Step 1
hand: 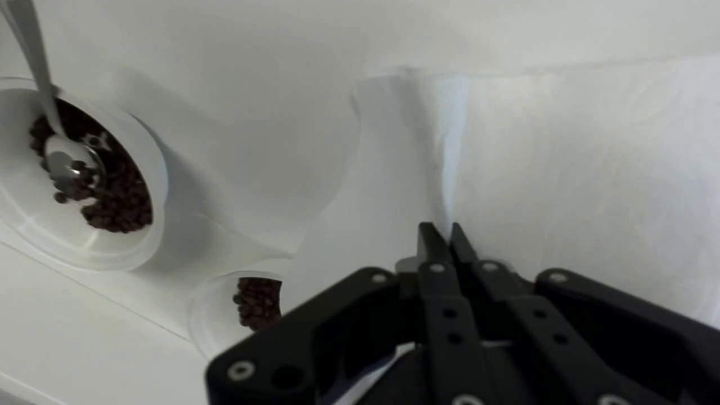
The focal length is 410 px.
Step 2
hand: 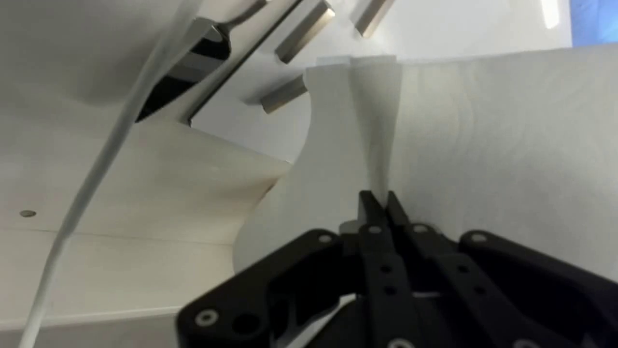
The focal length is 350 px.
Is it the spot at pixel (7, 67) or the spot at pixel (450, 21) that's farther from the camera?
spot at pixel (450, 21)
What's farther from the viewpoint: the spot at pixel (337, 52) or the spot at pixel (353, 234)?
spot at pixel (337, 52)
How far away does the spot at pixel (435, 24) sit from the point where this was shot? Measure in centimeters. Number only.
37.1
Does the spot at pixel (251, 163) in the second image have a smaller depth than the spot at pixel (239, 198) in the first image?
No.
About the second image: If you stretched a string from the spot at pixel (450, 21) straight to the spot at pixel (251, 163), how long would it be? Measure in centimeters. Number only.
28.1
